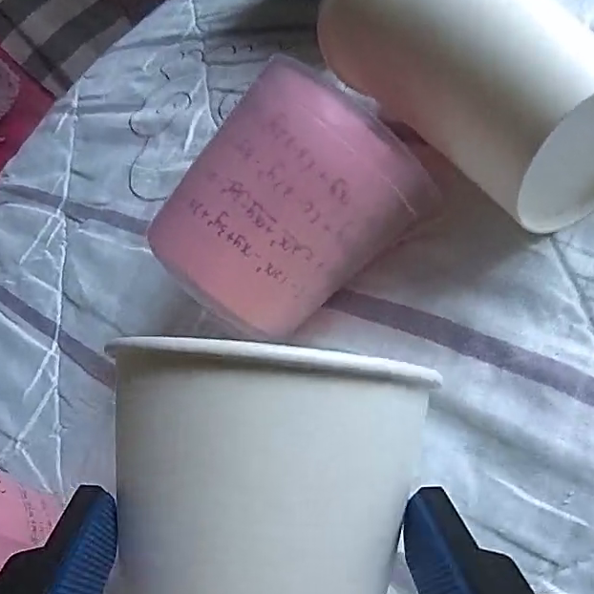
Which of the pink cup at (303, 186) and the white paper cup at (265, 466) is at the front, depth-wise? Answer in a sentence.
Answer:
Comparing the pink cup at (303, 186) and the white paper cup at (265, 466), the smaller distance from the camera belongs to the white paper cup.
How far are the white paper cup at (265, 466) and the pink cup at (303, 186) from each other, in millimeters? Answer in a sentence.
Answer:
distance from the white paper cup at (265, 466) to the pink cup at (303, 186) is roughly 79mm
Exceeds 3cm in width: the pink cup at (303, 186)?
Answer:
Yes.
